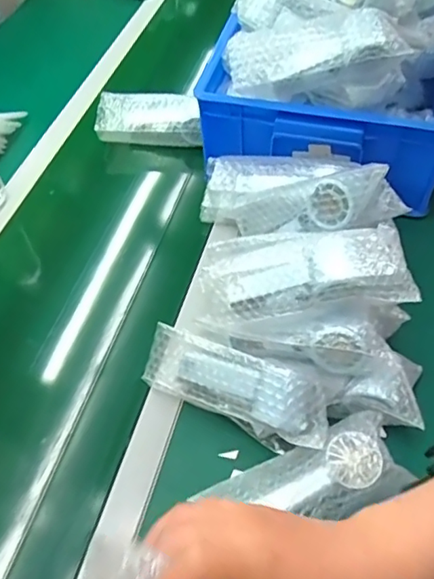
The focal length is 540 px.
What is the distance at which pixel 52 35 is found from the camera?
1.28 meters

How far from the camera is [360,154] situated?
694 mm

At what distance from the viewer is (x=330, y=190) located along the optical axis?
589mm

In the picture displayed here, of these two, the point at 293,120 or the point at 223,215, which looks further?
the point at 223,215

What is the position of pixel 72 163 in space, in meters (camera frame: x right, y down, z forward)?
(-0.355, -0.310, 1.320)

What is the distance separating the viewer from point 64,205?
1.37m

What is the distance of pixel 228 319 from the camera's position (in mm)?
576

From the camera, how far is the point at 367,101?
2.214ft

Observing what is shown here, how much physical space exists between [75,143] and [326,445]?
3.335 feet

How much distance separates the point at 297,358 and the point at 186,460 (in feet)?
0.54

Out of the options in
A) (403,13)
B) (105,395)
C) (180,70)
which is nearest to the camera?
(105,395)

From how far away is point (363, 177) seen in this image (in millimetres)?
560

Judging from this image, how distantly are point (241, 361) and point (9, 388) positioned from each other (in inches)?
21.16

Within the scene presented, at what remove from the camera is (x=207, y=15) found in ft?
5.22

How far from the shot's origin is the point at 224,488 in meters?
0.51

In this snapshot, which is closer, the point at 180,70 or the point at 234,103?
the point at 234,103

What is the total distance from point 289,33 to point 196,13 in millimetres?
1088

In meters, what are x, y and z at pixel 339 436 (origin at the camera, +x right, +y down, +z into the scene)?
(0.119, 0.142, 0.531)

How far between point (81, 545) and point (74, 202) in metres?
0.98

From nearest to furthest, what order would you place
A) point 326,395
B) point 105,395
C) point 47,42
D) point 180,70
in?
point 326,395 → point 105,395 → point 47,42 → point 180,70

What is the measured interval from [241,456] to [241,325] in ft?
0.46

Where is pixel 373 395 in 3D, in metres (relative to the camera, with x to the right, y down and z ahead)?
(0.160, 0.108, 0.558)

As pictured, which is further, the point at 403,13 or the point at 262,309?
the point at 403,13
